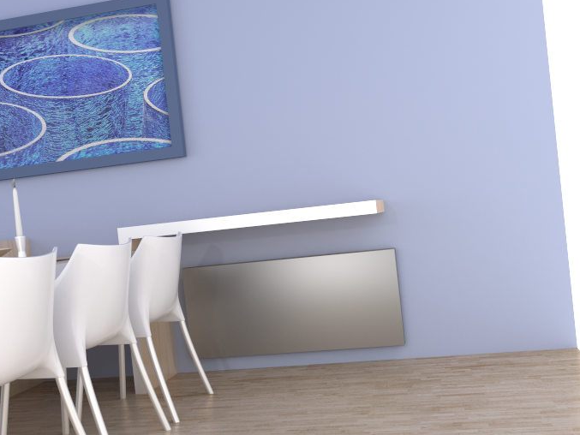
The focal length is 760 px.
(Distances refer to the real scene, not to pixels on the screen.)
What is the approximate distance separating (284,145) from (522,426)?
6.60ft

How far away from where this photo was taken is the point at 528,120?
384 cm

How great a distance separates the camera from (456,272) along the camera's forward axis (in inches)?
155

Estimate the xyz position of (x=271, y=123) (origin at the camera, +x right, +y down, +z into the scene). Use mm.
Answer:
(-102, -505, 4101)

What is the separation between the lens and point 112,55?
4.20 meters

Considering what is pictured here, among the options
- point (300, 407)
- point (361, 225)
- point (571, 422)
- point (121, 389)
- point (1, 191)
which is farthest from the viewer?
point (1, 191)

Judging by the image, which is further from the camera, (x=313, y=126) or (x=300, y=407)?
(x=313, y=126)

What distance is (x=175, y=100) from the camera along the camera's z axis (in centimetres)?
413

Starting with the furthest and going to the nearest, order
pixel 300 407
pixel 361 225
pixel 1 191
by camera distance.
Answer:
pixel 1 191
pixel 361 225
pixel 300 407

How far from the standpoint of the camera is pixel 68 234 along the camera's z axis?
435 centimetres

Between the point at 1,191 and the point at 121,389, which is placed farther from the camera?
the point at 1,191

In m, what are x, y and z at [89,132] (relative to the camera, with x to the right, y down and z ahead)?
(-1.12, -0.48, 4.23)

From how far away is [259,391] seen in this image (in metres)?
3.57

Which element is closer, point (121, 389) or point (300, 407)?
point (300, 407)

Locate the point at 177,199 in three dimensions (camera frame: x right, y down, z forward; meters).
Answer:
(-0.62, -0.10, 4.21)

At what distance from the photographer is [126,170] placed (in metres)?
4.27

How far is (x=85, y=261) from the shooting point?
2.65 metres

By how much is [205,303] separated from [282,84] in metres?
1.25

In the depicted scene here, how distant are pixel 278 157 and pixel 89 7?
1347mm

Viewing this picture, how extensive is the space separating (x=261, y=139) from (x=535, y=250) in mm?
1532

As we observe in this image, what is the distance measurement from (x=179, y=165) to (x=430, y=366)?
5.65ft

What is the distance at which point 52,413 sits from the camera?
3568mm

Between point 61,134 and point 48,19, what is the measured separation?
2.14 ft
